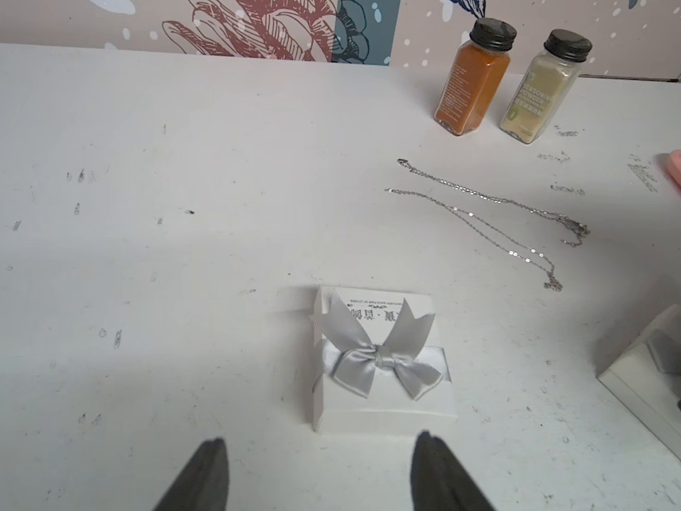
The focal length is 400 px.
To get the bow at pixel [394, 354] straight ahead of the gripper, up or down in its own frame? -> Move the gripper down.
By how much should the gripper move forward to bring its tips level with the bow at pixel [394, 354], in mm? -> 104mm.
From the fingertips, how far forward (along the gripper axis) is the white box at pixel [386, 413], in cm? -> Around 8.1cm forward.
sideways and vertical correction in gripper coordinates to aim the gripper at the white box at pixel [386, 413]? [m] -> You'd move 0.035m to the right and 0.084m down.
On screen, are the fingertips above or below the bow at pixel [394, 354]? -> In the frame, the fingertips are below the bow at pixel [394, 354].
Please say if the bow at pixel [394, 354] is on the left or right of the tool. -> right
